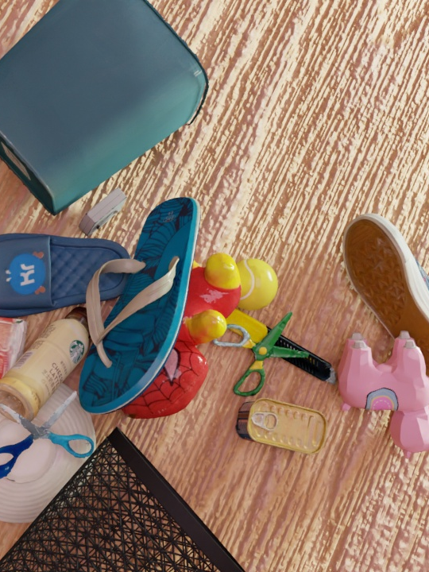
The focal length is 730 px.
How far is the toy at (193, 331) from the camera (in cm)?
86.2
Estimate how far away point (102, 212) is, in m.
0.893
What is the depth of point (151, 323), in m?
0.801
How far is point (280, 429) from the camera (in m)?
0.867
